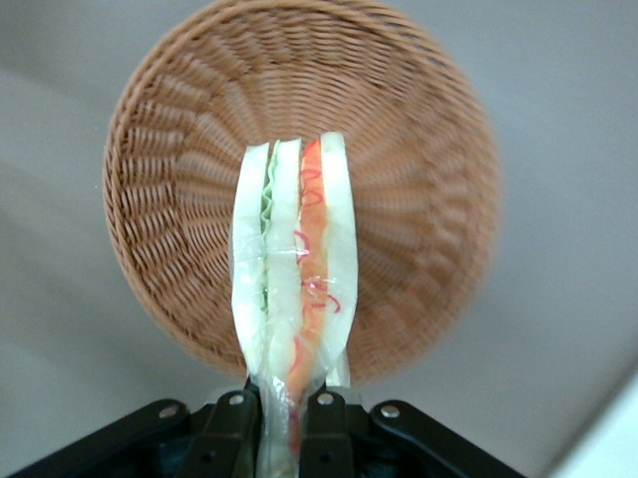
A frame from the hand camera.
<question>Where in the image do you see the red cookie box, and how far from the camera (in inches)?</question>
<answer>I can't find the red cookie box in this picture.</answer>
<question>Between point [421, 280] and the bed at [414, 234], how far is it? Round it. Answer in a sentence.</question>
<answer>I don't see any bed in this image.</answer>
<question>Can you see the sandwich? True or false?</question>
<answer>true</answer>
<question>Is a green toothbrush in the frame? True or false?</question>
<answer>false</answer>
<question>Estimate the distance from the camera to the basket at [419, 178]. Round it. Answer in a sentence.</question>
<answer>The basket at [419, 178] has a depth from the camera of 12 inches.</answer>
